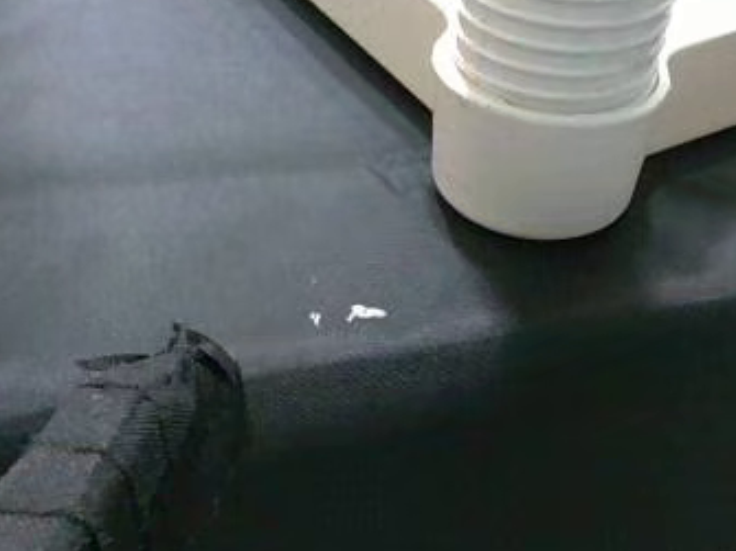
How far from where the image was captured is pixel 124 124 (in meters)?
0.26

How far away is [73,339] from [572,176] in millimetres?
112

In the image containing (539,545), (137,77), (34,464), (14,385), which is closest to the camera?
(34,464)

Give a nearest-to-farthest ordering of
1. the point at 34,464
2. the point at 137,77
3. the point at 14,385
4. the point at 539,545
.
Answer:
the point at 34,464
the point at 14,385
the point at 539,545
the point at 137,77

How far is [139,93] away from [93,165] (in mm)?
38

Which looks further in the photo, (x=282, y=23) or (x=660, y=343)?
(x=282, y=23)

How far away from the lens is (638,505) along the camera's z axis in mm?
217

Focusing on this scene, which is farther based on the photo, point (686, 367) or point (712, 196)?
point (712, 196)

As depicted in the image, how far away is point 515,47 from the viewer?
187mm

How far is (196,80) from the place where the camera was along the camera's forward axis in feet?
0.91

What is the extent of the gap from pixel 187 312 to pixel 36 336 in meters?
0.03

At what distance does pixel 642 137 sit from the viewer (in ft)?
0.66

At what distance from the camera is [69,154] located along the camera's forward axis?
0.25 meters

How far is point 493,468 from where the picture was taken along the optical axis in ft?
0.65

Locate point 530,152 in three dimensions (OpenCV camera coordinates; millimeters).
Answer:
(36, -27, 195)

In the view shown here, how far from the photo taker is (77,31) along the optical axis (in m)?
0.30

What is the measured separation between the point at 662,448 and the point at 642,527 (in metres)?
0.03

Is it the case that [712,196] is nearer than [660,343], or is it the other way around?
[660,343]

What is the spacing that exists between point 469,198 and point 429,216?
0.01 meters

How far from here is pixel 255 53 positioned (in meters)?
0.29

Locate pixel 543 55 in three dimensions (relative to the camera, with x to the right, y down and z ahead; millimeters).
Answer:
(36, -45, 183)

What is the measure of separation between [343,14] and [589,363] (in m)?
0.15

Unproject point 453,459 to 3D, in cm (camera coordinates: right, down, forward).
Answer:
(1.9, 4.0, 19.5)
